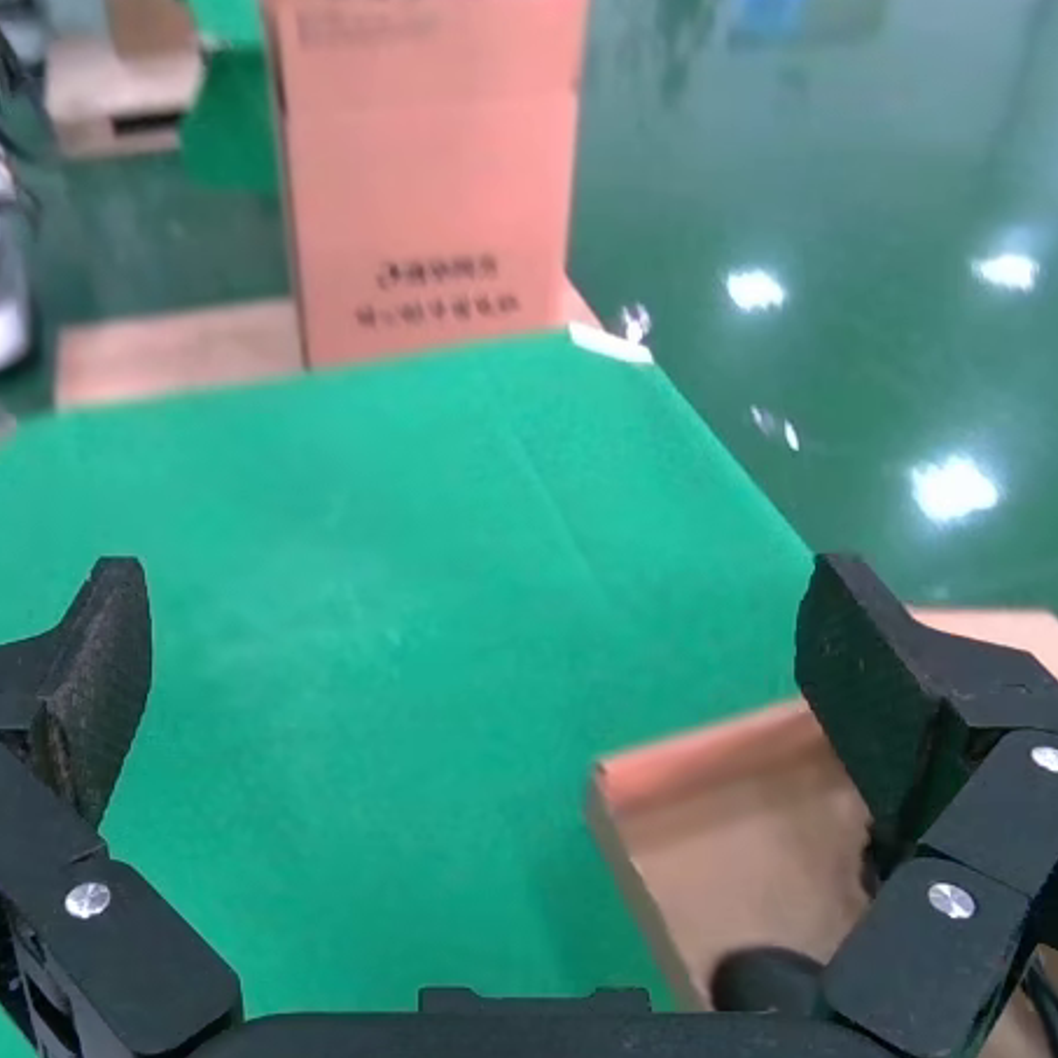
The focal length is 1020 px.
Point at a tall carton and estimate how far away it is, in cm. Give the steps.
Pixel: (426, 155)
Opposite edges: (281, 167), (575, 163)
Apparent span = √((575 − 281)² + (167 − 163)²) = 294 px
Actual span ≈ 39.7 cm
Distance from the camera = focal length × actual span ÷ apparent span = 1020 × 39.7 ÷ 294 = 137.7 cm
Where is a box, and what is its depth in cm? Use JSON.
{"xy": [725, 816], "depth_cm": 53.8}
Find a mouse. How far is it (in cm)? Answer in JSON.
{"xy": [771, 979], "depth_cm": 44.6}
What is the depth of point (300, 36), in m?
1.23
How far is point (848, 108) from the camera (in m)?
2.81
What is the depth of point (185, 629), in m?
0.65
